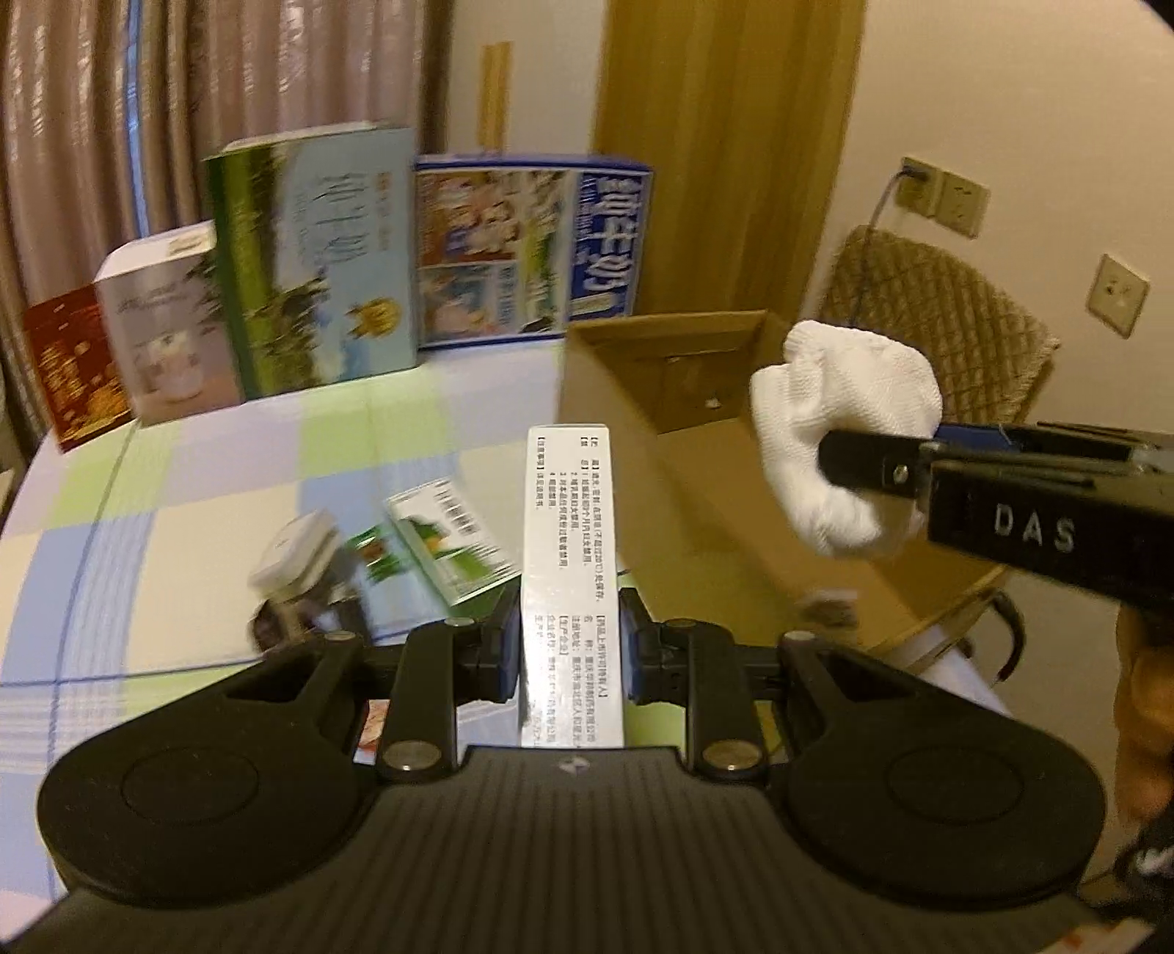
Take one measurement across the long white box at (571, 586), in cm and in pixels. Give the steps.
True span ≈ 2.5 cm
Edge pixels: (521, 587), (617, 586)
Span in the image = √((617 − 521)² + (587 − 586)²) = 96 px
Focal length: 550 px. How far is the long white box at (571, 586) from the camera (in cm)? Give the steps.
Depth = focal length × true span / span in the image = 550 × 2.5 / 96 = 14.3 cm
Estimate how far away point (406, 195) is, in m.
0.476
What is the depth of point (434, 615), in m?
0.365
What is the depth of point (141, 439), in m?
0.460
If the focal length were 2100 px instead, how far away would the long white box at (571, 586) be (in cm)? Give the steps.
Depth = focal length × true span / span in the image = 2100 × 2.5 / 96 = 54.7 cm
